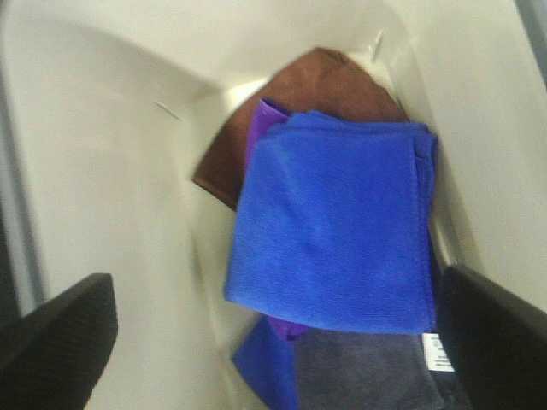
Operator: Quick one: depth of the purple cloth?
Robot: About 386 mm.
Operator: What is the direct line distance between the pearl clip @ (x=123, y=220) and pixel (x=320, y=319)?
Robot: No pearl clip in view, so I can't say.
Operator: Give me the depth of the folded blue towel @ (x=333, y=222).
Robot: About 314 mm.
Operator: Is a grey cloth in the frame? Reply YES or NO.
Robot: YES.
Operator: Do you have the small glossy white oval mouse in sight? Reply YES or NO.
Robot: NO.
Operator: Give the pixel coordinates of a brown cloth.
Robot: (x=316, y=81)
